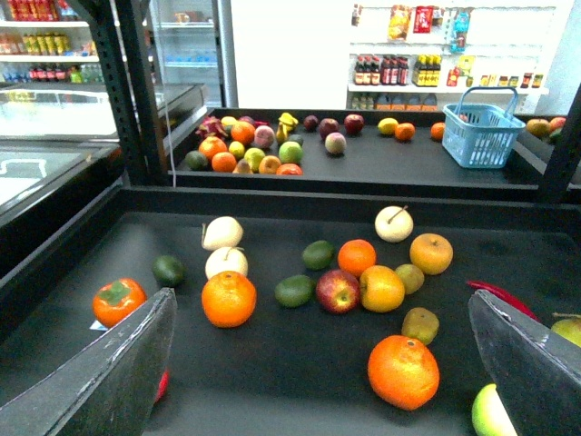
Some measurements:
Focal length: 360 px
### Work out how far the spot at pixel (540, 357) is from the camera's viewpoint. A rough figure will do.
75mm.

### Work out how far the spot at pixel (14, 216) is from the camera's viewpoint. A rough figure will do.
672mm.

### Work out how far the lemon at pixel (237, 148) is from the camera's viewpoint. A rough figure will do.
1307mm.

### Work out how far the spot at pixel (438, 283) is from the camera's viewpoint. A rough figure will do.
727mm.

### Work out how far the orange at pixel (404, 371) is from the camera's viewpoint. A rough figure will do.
471mm.

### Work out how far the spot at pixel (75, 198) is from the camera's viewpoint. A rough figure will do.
830mm.

